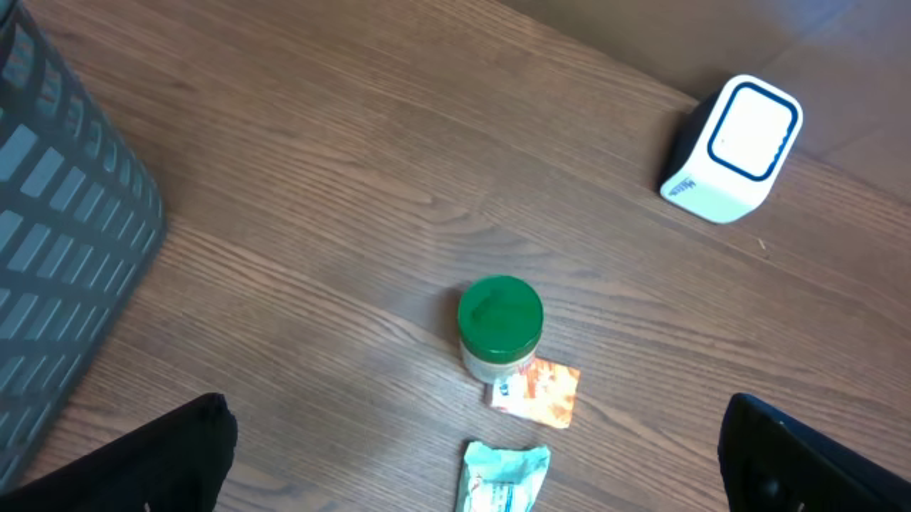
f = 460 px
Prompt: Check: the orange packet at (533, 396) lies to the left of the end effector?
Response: No.

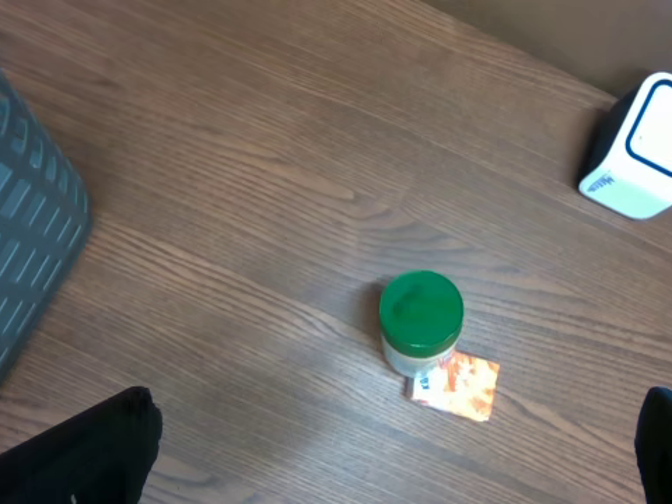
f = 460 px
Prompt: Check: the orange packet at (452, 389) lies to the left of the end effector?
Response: No.

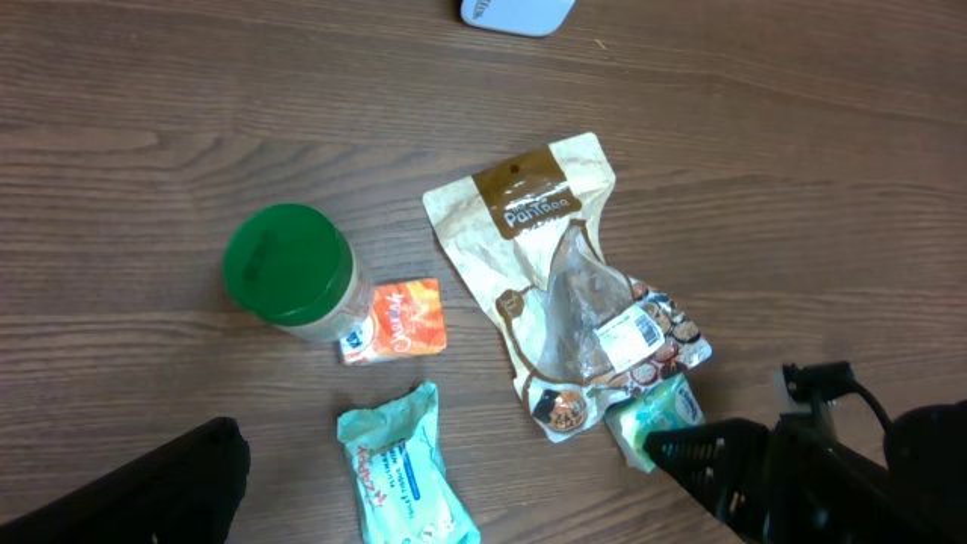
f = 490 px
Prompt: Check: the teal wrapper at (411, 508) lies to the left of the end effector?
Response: Yes.

